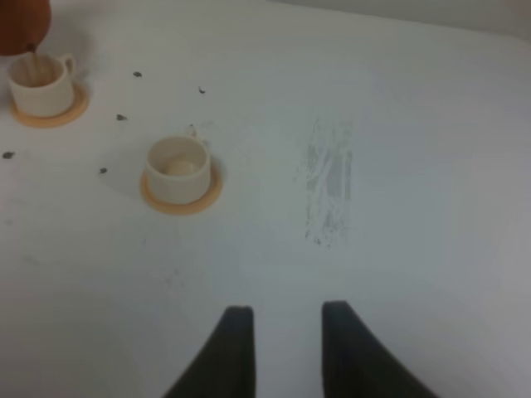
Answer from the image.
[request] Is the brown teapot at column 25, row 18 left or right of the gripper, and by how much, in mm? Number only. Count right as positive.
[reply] -204
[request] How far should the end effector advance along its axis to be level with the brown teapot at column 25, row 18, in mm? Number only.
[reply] 383
